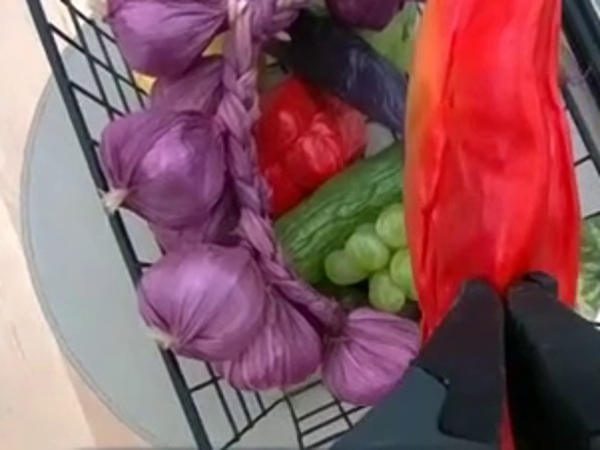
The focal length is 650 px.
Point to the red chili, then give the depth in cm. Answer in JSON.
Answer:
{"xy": [491, 108], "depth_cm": 10.5}

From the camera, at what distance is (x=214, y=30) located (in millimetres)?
287

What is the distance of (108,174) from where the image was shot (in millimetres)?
270

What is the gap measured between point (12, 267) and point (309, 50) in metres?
0.212

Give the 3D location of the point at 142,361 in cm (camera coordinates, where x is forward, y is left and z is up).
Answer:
(39.5, 8.6, -7.7)

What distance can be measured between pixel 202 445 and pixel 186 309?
6.2cm

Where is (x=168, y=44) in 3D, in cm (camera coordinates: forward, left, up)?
(27.8, 5.2, 7.4)

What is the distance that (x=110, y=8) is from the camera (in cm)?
28.4

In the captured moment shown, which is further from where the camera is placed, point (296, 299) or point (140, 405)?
point (140, 405)

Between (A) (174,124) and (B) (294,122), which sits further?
(B) (294,122)

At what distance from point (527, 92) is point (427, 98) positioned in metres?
0.018

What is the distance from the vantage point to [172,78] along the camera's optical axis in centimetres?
29.4

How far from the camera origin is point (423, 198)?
0.113 metres

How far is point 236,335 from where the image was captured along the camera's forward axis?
261mm

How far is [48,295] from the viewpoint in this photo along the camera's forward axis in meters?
0.403

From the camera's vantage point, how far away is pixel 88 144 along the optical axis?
29.3cm

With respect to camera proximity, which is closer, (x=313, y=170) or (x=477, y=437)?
(x=477, y=437)
